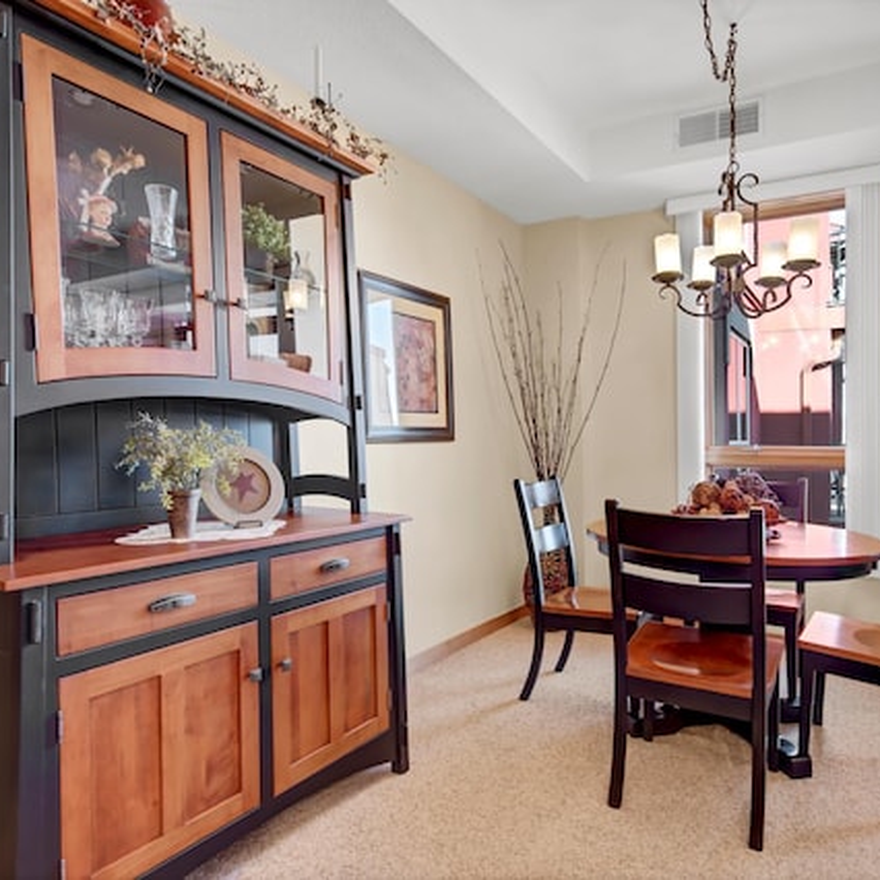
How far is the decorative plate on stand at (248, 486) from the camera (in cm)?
210.5
